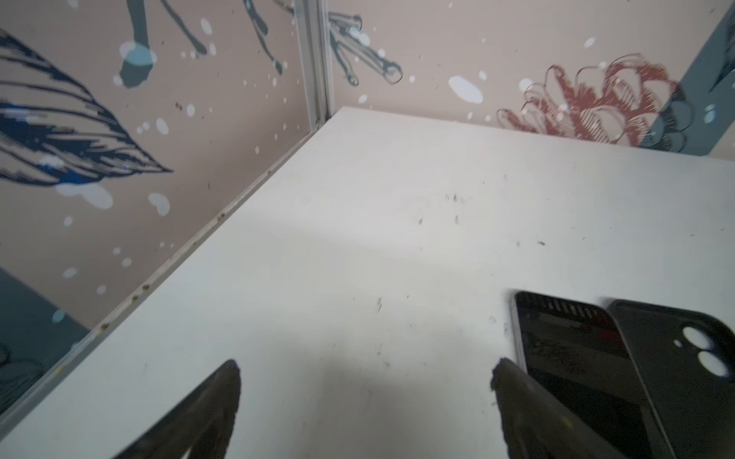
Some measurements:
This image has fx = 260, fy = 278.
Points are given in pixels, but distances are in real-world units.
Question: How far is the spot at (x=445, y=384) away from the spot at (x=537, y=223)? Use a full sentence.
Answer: The vector from the spot at (x=445, y=384) to the spot at (x=537, y=223) has a length of 20.0cm.

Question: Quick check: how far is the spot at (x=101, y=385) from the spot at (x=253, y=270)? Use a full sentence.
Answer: The Euclidean distance from the spot at (x=101, y=385) to the spot at (x=253, y=270) measures 11.4cm.

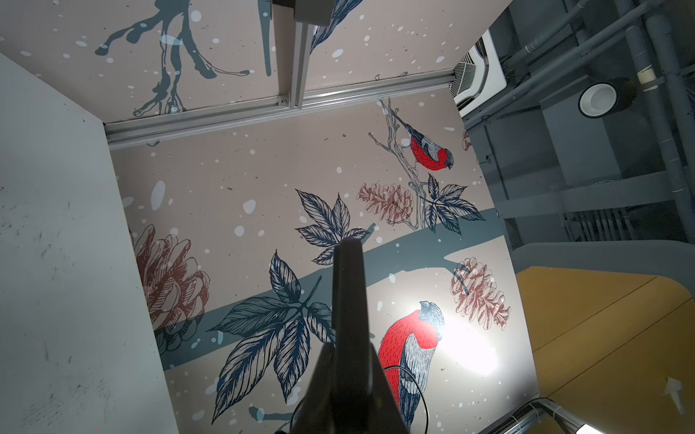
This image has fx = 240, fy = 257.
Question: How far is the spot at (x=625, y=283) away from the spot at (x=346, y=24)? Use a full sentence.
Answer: The vector from the spot at (x=625, y=283) to the spot at (x=346, y=24) has a length of 178.6cm.

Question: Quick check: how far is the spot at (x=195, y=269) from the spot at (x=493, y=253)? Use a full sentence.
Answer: The Euclidean distance from the spot at (x=195, y=269) to the spot at (x=493, y=253) measures 82.9cm.

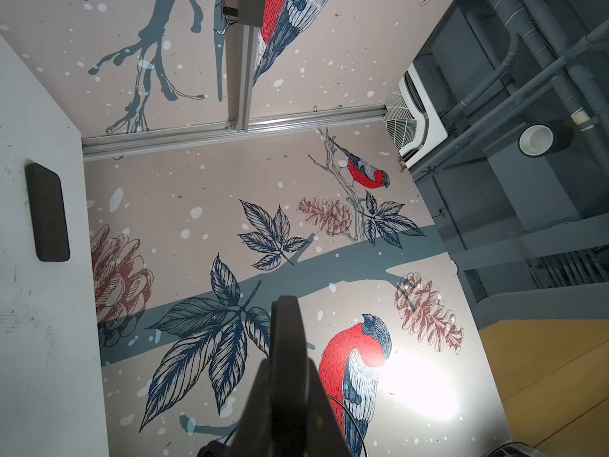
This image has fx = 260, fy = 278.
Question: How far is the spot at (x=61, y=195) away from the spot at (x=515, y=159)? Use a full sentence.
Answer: The vector from the spot at (x=61, y=195) to the spot at (x=515, y=159) has a length of 243.9cm.

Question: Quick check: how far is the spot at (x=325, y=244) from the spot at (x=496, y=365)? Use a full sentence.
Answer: The Euclidean distance from the spot at (x=325, y=244) to the spot at (x=496, y=365) measures 110.6cm.

